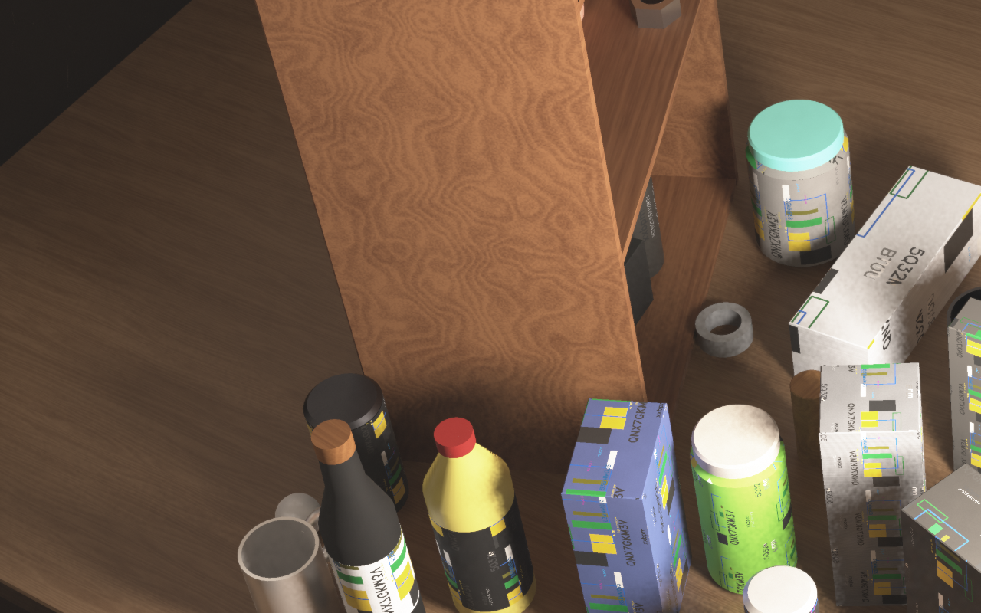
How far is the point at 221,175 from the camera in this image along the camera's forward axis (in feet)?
7.669

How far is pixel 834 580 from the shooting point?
5.928ft

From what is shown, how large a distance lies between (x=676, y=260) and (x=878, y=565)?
0.433 m

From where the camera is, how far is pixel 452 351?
190.1 centimetres

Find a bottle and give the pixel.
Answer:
(477, 524)

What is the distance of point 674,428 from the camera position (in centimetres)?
199.2

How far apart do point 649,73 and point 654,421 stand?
335mm

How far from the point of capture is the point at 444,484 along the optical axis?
178.3 cm

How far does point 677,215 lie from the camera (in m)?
2.170

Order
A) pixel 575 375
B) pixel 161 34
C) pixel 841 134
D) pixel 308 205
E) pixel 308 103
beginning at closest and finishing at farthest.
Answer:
pixel 308 103
pixel 575 375
pixel 841 134
pixel 308 205
pixel 161 34

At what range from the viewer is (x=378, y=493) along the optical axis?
1.774m

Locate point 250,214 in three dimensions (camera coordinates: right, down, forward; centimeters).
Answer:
(-23.3, -8.9, 228.7)

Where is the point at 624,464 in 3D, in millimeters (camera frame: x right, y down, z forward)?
(98, 116, 1727)

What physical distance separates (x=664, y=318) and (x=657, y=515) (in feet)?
1.161

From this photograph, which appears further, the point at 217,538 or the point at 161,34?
the point at 161,34

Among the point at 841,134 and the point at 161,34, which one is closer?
the point at 841,134

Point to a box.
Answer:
(891,275)

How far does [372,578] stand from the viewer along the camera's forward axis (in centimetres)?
179.8

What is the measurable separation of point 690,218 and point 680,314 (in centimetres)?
12.5
